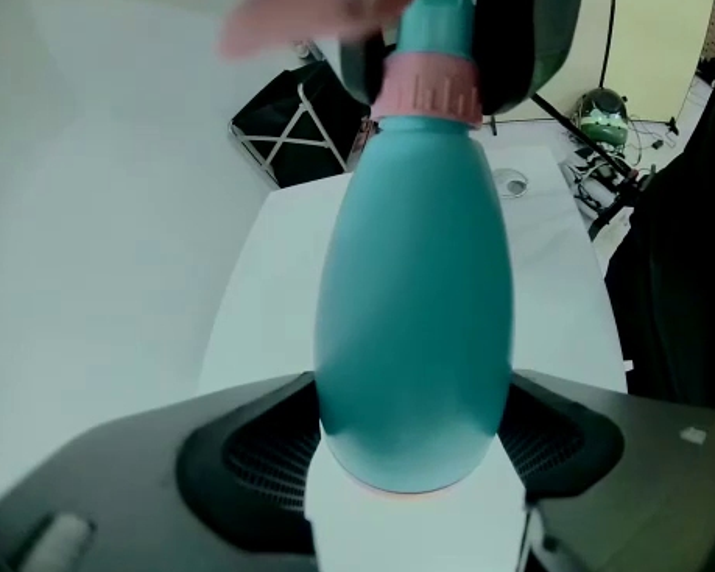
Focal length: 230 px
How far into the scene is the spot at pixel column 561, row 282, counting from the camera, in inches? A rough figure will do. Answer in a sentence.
Along the camera's viewing axis, the spot at pixel column 561, row 282 is 8 inches out.
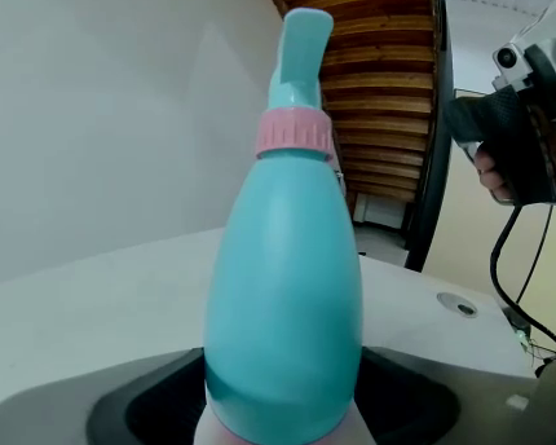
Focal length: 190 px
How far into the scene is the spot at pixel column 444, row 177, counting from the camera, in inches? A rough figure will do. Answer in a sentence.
Along the camera's viewing axis, the spot at pixel column 444, row 177 is 54 inches out.
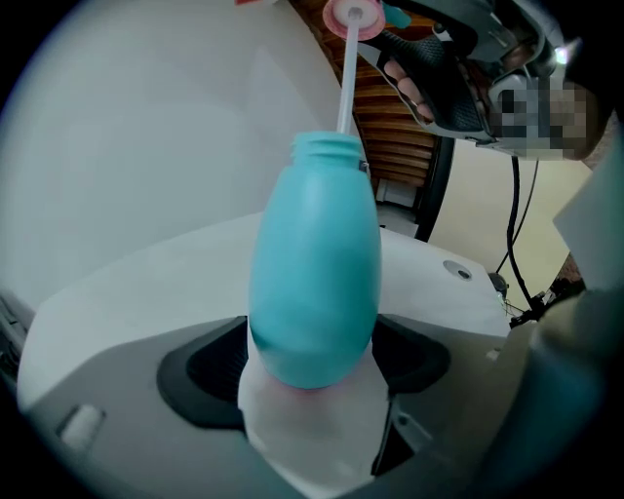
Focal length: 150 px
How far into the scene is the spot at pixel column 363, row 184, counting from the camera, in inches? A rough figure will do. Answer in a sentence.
Along the camera's viewing axis, the spot at pixel column 363, row 184 is 2 inches out.
